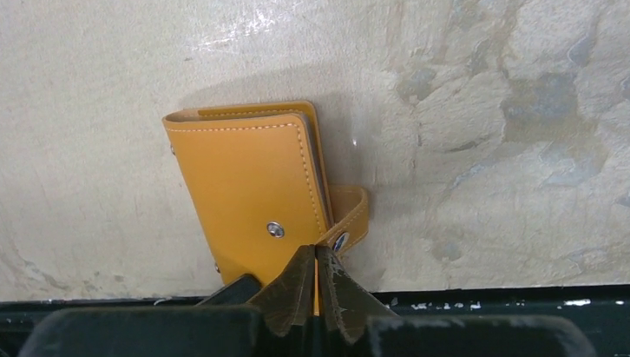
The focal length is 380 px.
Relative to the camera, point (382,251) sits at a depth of 187 mm.
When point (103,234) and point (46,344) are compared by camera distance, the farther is point (103,234).
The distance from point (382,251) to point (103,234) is 182 mm.
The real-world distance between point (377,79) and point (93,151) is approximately 166 mm.
